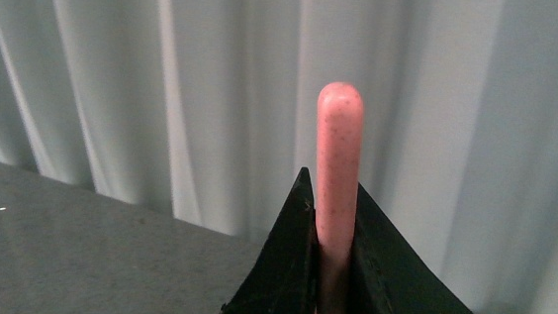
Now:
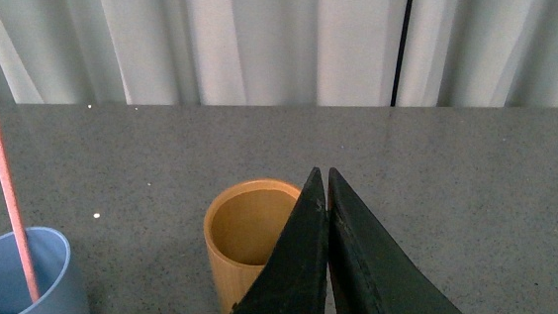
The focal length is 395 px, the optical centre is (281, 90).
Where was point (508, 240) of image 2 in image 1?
out of view
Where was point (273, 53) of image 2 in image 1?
[489, 253]
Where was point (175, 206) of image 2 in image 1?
out of view
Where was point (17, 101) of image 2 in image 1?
[176, 217]
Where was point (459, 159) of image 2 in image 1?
out of view
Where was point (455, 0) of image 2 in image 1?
out of view
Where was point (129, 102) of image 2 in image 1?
hidden
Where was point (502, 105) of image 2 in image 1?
out of view
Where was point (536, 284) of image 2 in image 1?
out of view
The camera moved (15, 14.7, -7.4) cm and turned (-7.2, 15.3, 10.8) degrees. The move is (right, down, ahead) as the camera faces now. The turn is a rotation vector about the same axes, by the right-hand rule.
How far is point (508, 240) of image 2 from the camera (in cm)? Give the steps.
In image 1: out of view, so can't triangulate
Depth ≈ 40.7 cm
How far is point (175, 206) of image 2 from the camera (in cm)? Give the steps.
In image 1: out of view, so can't triangulate
Depth ≈ 45.2 cm
